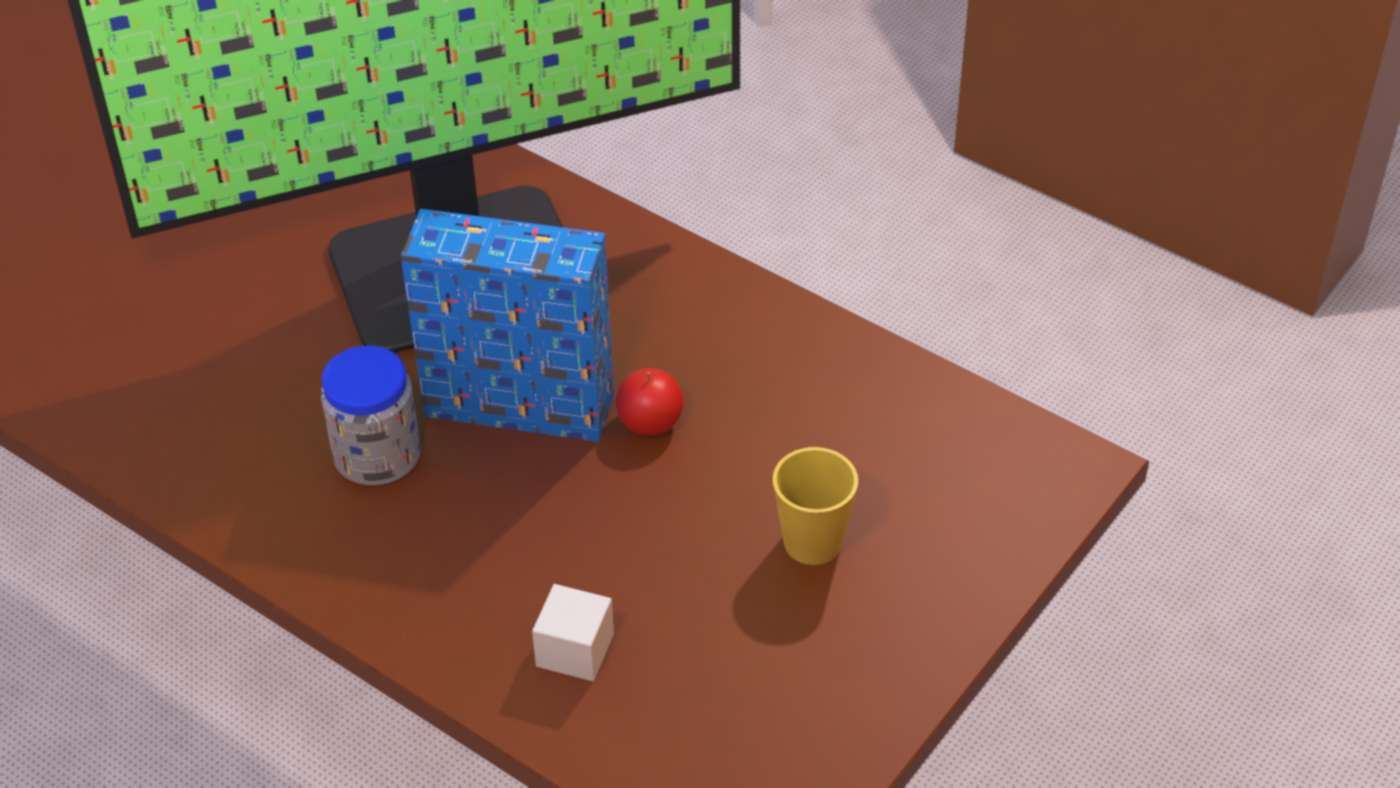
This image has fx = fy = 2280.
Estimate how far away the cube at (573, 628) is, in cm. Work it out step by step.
Actual size: about 6.8 cm
Edges: (562, 672), (583, 591)
Size in the image = sqrt((583 - 562)^2 + (672 - 591)^2) = 84 px
Distance = focal length * actual size / size in the image = 2280 * 6.8 / 84 = 184.6 cm
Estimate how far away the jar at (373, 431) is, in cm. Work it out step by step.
Actual size: about 12.1 cm
Edges: (357, 347), (384, 483)
Size in the image = sqrt((384 - 357)^2 + (483 - 347)^2) = 139 px
Distance = focal length * actual size / size in the image = 2280 * 12.1 / 139 = 198.5 cm
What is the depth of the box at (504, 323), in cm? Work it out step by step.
Actual size: about 17.3 cm
Edges: (409, 311), (610, 338)
Size in the image = sqrt((610 - 409)^2 + (338 - 311)^2) = 203 px
Distance = focal length * actual size / size in the image = 2280 * 17.3 / 203 = 194.3 cm
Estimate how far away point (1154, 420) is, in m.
2.977
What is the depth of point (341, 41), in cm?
193.0
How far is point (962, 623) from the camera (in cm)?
188.7
